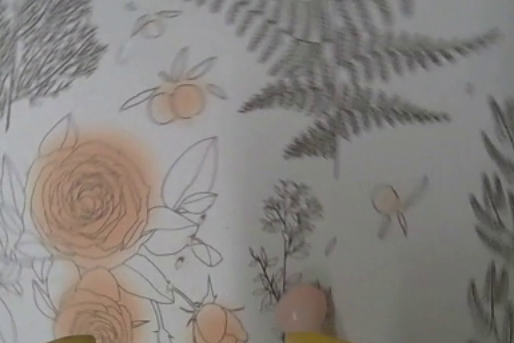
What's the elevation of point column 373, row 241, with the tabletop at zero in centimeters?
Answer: 0.0
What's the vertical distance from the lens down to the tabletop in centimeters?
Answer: 16.1
